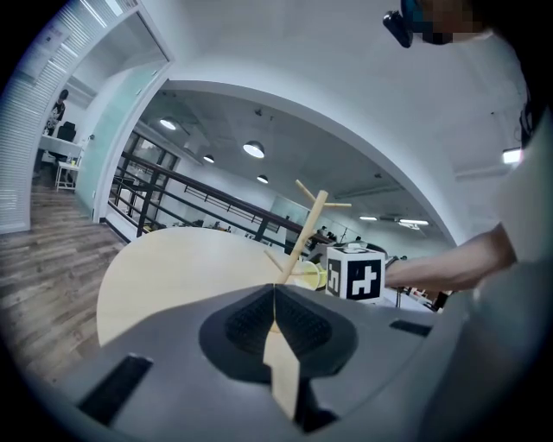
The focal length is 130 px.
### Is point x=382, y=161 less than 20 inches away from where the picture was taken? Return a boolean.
false

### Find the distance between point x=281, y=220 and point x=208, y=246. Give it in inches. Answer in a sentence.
Measured point to point, point x=281, y=220 and point x=208, y=246 are 30.0 inches apart.

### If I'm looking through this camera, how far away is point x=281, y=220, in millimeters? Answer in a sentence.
In camera coordinates, point x=281, y=220 has a depth of 1204 millimeters.

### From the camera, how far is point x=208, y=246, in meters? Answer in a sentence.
The range from the camera to point x=208, y=246 is 0.535 meters.

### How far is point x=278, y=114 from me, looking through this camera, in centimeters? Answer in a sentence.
The estimated depth of point x=278, y=114 from the camera is 259.3 centimeters.

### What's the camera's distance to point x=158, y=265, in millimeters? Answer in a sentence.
Point x=158, y=265 sits 267 millimeters from the camera.

